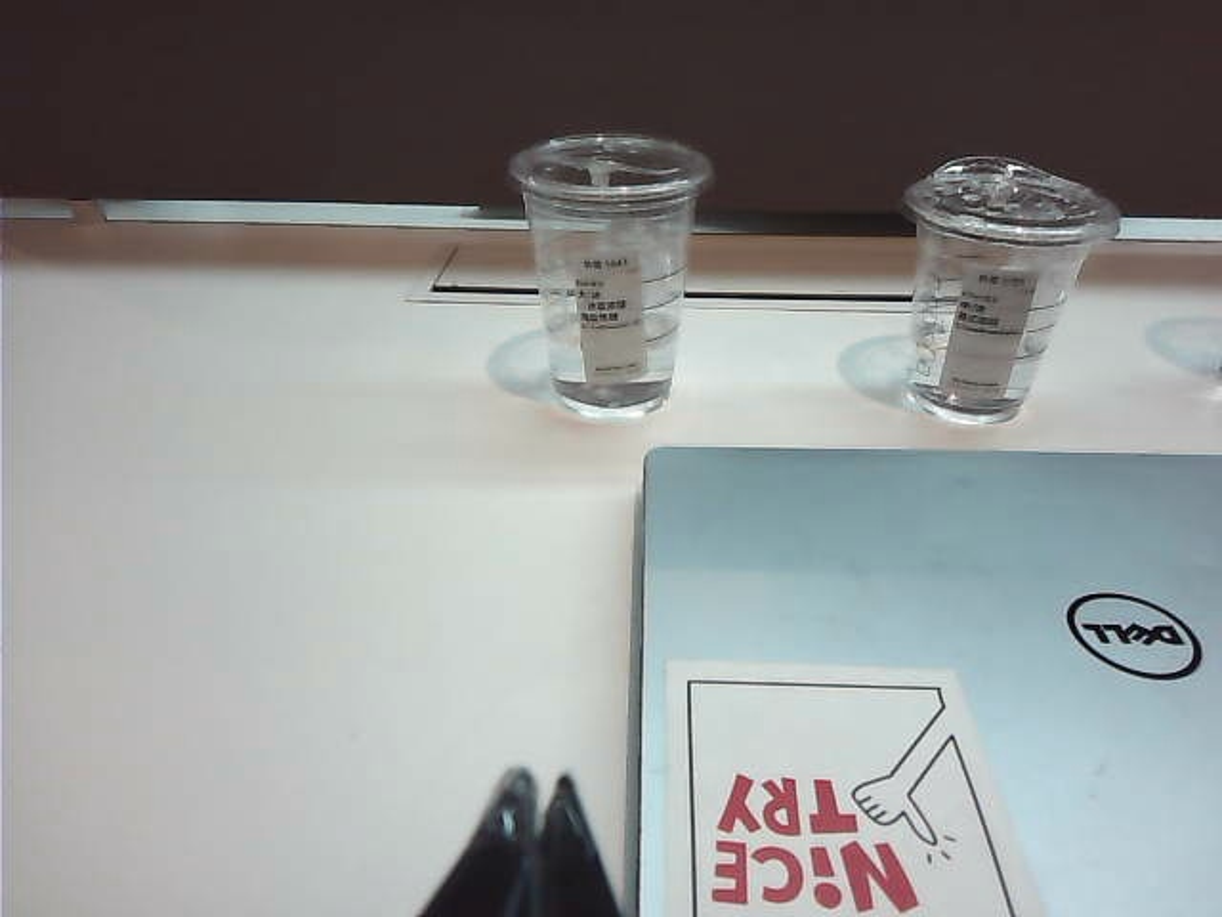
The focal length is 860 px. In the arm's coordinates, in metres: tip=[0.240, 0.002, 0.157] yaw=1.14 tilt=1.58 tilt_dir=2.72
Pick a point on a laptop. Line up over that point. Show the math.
Laptop: at (917, 652)
Going straight down, the gripper lands: below the picture
Gap right in the picture ≈ 0.100 m
Gap up in the picture ≈ 0.154 m
Picture right, in the arm's axes = (cos(yaw), sin(yaw)) = (cos(1.14), sin(1.14)) = (0.418, 0.909)
Picture up, in the arm's axes = (-sin(yaw), cos(yaw)) = (-0.909, 0.418)
Move = gap right × picture right + gap up × picture up = 0.100 × (0.418, 0.909) + 0.154 × (-0.909, 0.418) = (-0.098, 0.155) m
Goal = tip + move = (0.240, 0.002) + (-0.098, 0.155) = (0.142, 0.157) m
Distance to move = √((-0.098)² + 0.155²) = 0.183 m
Already lined up (within 0.02 m)? 0.183 ≥ 0.02, so no
